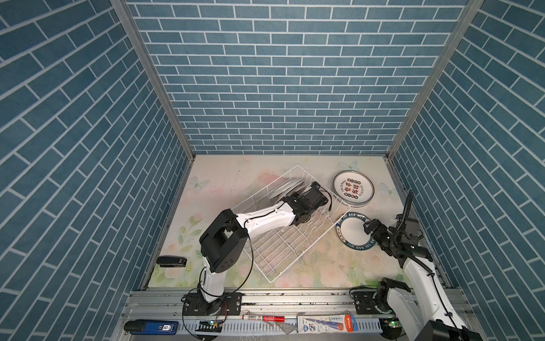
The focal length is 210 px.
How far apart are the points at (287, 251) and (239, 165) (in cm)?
56.5
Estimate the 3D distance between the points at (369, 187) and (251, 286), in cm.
70.2
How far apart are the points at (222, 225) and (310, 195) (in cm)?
30.8
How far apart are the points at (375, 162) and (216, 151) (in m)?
0.943
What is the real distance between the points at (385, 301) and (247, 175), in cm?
80.3
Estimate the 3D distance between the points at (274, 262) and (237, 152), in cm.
69.4
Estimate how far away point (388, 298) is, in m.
0.642
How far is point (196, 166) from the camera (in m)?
1.200
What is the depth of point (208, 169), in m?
1.161
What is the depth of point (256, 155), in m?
1.266
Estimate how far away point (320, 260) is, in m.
0.857
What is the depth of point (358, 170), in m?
1.176
